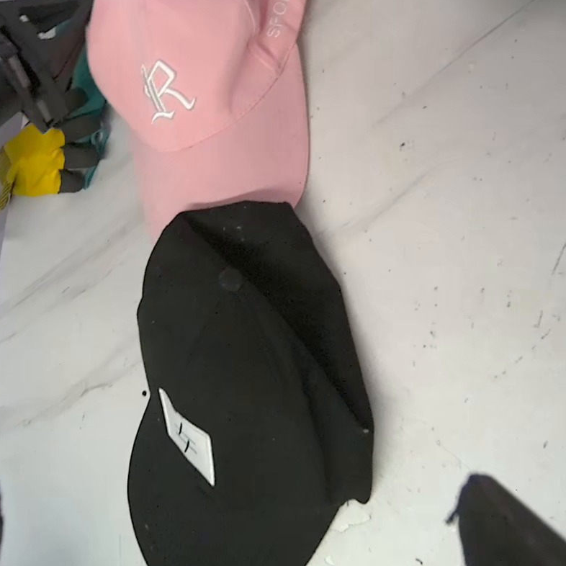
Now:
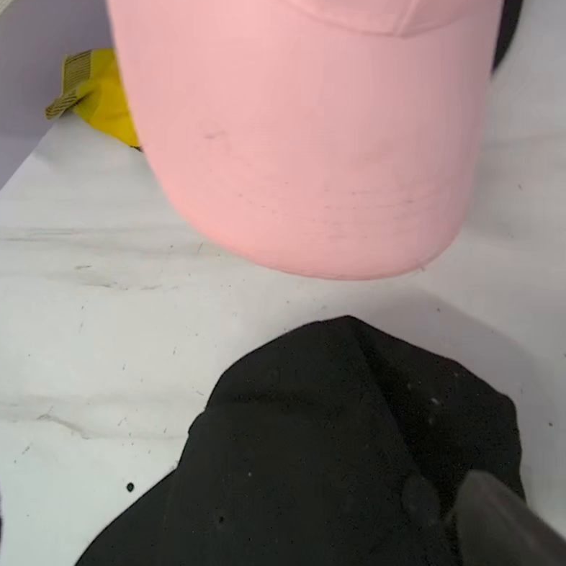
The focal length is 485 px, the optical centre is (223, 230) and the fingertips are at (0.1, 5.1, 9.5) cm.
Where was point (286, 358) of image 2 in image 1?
[157, 257]
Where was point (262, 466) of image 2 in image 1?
[162, 318]
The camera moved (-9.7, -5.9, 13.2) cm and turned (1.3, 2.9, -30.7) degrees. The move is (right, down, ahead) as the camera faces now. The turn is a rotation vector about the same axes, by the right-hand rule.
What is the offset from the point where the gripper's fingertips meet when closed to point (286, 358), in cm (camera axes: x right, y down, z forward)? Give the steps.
Match in image 1: (157, 257)
Lens distortion: small
With the camera's turn undone = (157, 257) rotated by (-1.3, -2.9, 30.7) degrees = (125, 223)
Shift in x = 125 - 286 = -161 px
Pixels from centre = 125 - 223 = -98 px
Depth = (focal length × move right - pixels from centre × move ahead) / shift = (485 × (-9.7) - (-98) × 13.2) / (-161) = (-4704.5 - (-1293.6)) / (-161) = -3410.9 / (-161) = 21.2 cm
Right of the camera ≈ 2.8 cm
Down from the camera ≈ 5.3 cm
Offset = (right, down, depth) - fingertips = (2.8, 5.3, 21.2) - (0.1, 5.1, 9.5) = (2.7, 0.2, 11.7) cm
Between the fingers? no
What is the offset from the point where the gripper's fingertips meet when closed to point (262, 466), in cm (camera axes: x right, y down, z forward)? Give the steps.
Match in image 1: (162, 318)
Lens distortion: small
With the camera's turn undone = (162, 318) rotated by (-1.3, -2.9, 30.7) degrees = (98, 279)
Shift in y = 279 - 466 = -187 px
Pixels from centre = 279 - 230 = 49 px
Depth = (focal length × move down - pixels from centre × move ahead) / shift = (485 × (-5.9) - 49 × 13.2) / (-187) = (-2861.5 - 646.8) / (-187) = -3508.3 / (-187) = 18.8 cm
Right of the camera ≈ 1.5 cm
Down from the camera ≈ 8.6 cm
Offset = (right, down, depth) - fingertips = (1.5, 8.6, 18.8) - (0.1, 5.1, 9.5) = (1.4, 3.5, 9.3) cm
Between the fingers? no
